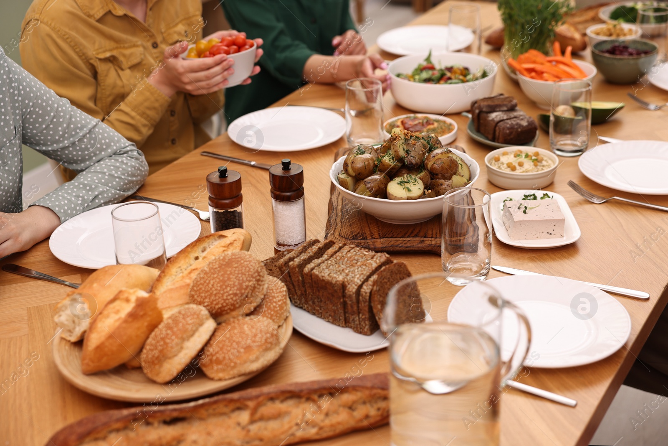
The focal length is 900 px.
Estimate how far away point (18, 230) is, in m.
1.462
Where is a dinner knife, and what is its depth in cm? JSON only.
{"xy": [598, 286], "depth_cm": 133.8}
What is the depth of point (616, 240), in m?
1.457
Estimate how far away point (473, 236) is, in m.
1.341
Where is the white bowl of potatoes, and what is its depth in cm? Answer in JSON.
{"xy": [403, 177], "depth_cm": 143.9}
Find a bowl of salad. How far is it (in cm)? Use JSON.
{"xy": [441, 81], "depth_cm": 197.8}
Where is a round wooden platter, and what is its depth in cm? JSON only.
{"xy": [139, 381], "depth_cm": 115.4}
